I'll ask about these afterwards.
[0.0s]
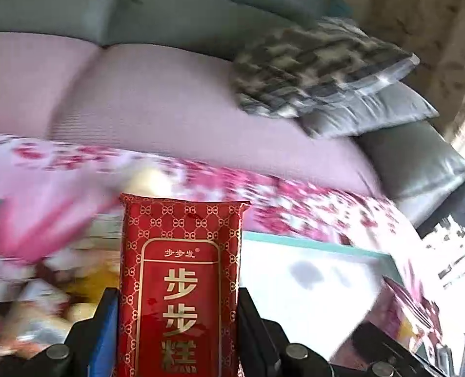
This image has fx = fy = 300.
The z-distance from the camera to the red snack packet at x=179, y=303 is 10.5 centimeters.
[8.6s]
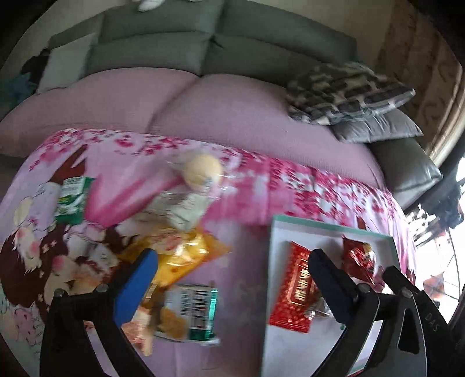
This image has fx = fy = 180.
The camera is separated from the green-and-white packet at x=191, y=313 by 14.6 centimeters.
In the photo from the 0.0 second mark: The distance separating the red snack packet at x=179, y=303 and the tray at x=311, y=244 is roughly 31.1 centimeters.
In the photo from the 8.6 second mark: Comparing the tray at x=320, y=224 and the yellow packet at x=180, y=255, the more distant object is the tray.
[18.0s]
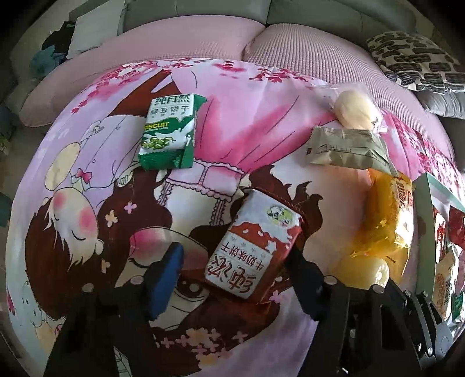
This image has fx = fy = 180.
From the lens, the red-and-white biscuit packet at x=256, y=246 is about 9.9 centimeters away.
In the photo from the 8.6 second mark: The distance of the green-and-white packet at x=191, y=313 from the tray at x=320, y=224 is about 20.7 centimeters.
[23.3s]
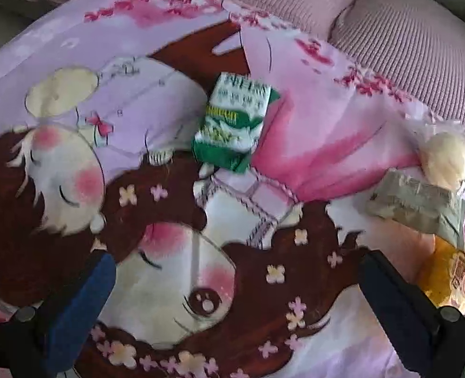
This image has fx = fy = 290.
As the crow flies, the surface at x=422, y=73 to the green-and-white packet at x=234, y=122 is 32.2 centimeters.
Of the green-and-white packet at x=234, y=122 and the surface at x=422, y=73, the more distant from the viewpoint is the surface at x=422, y=73.
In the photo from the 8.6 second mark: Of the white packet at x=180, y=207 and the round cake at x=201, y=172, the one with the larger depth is the round cake.
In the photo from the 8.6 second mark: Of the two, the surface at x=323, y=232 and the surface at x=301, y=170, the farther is the surface at x=301, y=170.
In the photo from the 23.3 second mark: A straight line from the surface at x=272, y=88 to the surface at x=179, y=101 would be 8.3 centimeters long.
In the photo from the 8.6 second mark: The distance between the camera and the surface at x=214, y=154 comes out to 32.1 centimeters.
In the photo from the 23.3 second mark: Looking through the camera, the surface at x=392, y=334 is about 7.9 centimeters away.
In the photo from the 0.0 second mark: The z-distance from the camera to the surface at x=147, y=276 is 10.8 centimeters.
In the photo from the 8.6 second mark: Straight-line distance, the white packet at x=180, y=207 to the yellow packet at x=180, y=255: 5.9 centimeters.
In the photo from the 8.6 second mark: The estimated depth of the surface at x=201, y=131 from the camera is 36.8 centimeters.
